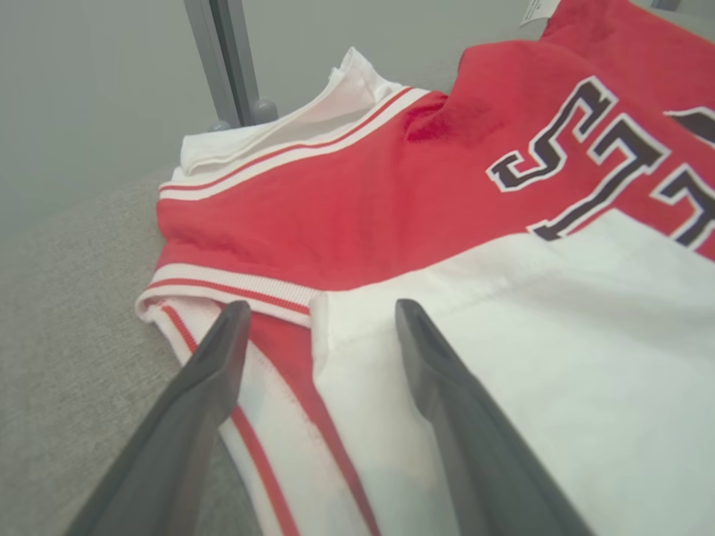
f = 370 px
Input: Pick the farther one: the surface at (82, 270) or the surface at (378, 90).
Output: the surface at (378, 90)
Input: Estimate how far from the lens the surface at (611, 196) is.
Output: approx. 13.9 cm
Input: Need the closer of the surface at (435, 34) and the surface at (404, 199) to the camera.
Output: the surface at (404, 199)
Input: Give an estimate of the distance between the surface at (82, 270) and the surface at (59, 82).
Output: approx. 32.2 cm
